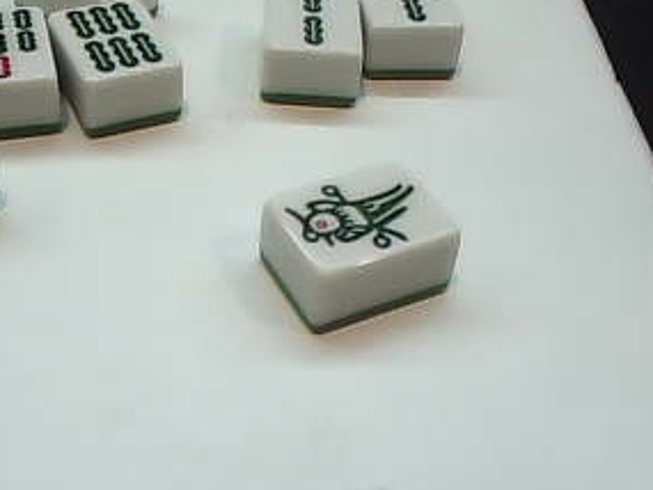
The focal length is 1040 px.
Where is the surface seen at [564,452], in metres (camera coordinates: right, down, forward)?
(0.055, 0.048, 0.256)

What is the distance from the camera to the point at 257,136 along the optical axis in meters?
0.329

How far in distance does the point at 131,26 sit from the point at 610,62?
0.173 metres

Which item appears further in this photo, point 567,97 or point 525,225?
point 567,97

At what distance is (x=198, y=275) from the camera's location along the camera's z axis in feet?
0.928

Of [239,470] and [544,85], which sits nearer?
[239,470]

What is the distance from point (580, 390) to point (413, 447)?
48 millimetres

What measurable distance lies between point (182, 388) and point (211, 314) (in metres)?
0.025

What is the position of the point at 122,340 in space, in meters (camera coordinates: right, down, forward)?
(-0.052, 0.024, 0.264)

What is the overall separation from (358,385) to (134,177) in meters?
0.097

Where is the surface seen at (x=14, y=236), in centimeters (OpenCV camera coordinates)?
(-8.7, -0.2, 28.5)

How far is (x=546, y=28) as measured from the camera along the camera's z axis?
394mm

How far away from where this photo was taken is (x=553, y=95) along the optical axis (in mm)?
364

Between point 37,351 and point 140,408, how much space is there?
0.031m

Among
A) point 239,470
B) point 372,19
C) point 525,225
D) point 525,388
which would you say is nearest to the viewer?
point 239,470

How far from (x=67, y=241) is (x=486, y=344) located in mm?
116

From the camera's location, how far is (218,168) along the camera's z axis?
0.316 metres

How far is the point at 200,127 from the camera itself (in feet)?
1.083

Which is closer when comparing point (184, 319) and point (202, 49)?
point (184, 319)

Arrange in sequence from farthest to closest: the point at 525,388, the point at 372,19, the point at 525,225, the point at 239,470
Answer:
1. the point at 372,19
2. the point at 525,225
3. the point at 525,388
4. the point at 239,470

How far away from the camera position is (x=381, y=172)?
0.289 metres

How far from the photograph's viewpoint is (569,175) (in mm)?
332

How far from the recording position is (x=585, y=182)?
0.330m
